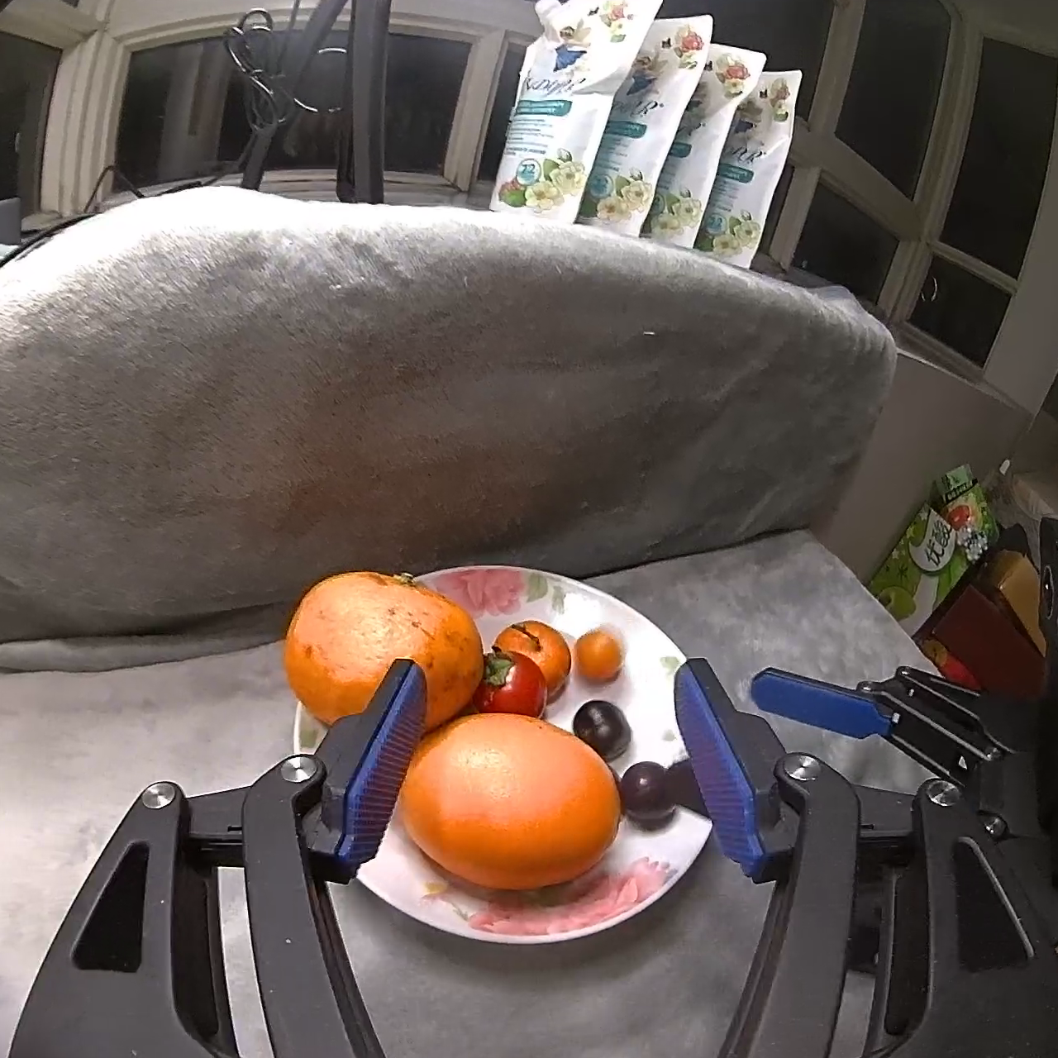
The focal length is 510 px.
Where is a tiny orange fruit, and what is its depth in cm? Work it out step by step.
Pixel: (600, 654)
Edges: (598, 626), (598, 683)
Size in pixels = 683 - 626 = 57 px
Actual size ~ 2.8 cm
Depth = focal length * actual size / size in pixels = 510 * 2.8 / 57 = 25.1 cm
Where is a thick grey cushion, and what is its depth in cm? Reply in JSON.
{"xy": [355, 385], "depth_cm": 16.7}
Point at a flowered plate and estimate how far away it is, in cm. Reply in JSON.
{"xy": [648, 641], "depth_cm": 24.8}
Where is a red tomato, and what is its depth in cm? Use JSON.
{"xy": [512, 684], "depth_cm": 19.1}
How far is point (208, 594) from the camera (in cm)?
19.3
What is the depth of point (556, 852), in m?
0.139
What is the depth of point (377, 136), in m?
0.194
